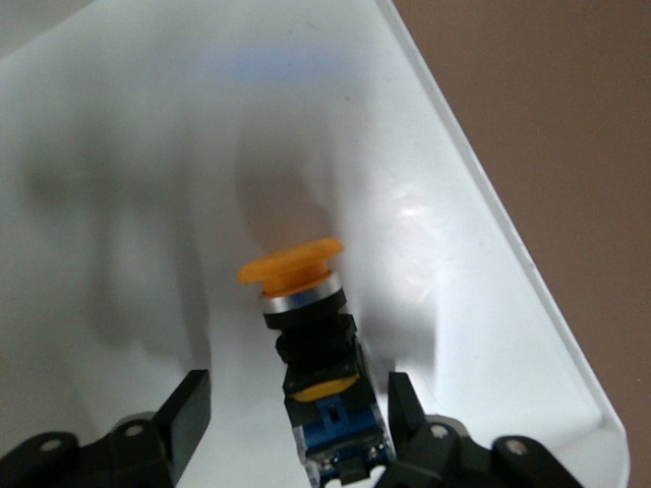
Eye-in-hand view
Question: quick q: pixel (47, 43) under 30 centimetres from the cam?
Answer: Yes.

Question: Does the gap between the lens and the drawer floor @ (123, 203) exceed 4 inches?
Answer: Yes.

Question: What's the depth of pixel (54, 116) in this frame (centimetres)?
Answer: 15.6 centimetres.

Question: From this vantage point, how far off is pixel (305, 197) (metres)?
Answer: 0.159 metres.

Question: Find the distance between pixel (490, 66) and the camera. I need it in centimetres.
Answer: 17.7 centimetres.

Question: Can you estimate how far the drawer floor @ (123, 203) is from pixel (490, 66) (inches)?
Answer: 6.7 inches.

